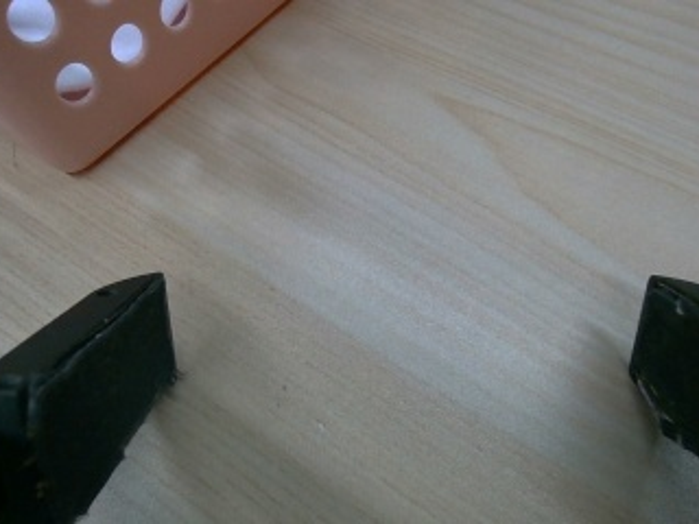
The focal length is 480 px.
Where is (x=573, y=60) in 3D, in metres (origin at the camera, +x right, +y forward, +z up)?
(0.081, 0.168, 0.073)

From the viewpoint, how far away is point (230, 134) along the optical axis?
162 mm

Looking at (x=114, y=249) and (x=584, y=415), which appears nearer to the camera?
(x=584, y=415)

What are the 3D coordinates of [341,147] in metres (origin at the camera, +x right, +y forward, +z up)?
(-0.002, 0.157, 0.038)

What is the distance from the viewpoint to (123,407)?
0.258ft

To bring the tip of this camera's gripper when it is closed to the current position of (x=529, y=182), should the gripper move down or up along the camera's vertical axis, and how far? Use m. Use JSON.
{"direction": "up", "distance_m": 0.031}

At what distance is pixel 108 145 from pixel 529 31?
0.16 m

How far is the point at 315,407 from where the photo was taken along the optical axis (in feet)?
0.40

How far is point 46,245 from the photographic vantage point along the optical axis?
14.8 centimetres

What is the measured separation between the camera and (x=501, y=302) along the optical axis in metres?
0.13

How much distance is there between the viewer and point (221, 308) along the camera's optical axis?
0.14m

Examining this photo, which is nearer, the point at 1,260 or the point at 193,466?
the point at 193,466

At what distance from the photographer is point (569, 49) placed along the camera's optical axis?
170mm

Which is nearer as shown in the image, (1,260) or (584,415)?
(584,415)

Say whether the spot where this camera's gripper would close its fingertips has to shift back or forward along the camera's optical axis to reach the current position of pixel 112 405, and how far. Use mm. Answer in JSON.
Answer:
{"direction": "back", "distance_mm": 37}

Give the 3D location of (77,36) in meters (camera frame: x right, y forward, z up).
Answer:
(-0.077, 0.134, 0.064)

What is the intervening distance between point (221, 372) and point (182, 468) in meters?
0.03

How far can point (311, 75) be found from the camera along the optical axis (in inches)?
6.76

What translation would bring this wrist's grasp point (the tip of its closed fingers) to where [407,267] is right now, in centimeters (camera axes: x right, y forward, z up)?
(0.5, 2.5, 0.5)

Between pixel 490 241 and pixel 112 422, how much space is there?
106 mm

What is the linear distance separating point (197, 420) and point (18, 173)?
0.11m

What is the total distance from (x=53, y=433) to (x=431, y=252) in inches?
4.00

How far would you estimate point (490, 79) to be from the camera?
166 millimetres

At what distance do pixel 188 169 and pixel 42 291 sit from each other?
0.06 meters

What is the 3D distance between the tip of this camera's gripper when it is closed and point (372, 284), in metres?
0.02
